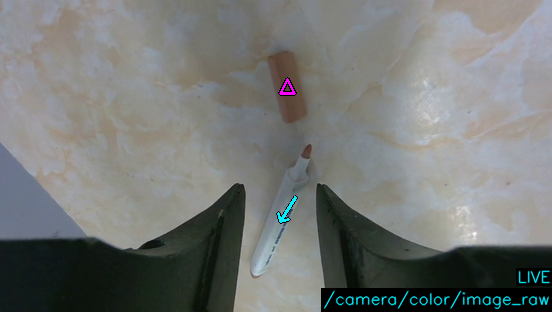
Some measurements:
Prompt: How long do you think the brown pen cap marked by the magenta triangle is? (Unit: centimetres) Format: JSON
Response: {"value_cm": 3.2}

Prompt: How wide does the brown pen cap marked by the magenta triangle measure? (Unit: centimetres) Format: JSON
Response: {"value_cm": 1.2}

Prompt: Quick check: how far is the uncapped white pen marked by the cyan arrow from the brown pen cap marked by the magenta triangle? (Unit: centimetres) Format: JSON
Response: {"value_cm": 8.2}

